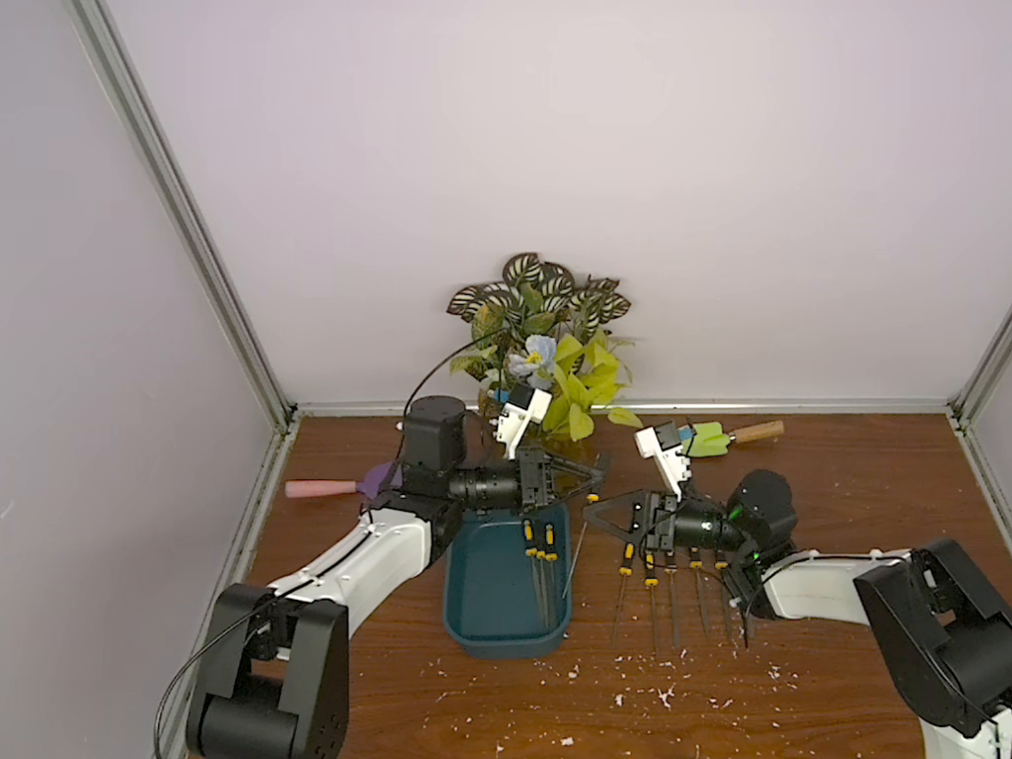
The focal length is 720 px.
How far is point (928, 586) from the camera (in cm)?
61.1
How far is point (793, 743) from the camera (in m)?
0.879
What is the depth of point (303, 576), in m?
0.555
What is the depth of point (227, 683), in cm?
49.8
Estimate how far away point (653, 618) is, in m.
0.983
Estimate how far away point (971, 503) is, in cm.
113.2
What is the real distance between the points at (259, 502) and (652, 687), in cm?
71.0
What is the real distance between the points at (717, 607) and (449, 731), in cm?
38.8
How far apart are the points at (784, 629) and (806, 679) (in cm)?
7.2
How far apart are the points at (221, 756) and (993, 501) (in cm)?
115.0
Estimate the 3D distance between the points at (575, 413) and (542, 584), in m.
0.256
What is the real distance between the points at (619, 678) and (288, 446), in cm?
69.7
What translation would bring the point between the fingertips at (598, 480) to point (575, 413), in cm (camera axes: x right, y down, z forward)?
-2.7, -8.4, 8.0
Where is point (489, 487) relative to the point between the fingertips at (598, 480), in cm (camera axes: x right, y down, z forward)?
-11.8, 0.7, -5.4
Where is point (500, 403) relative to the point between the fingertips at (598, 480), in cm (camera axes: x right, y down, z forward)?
-11.1, -8.7, -1.7
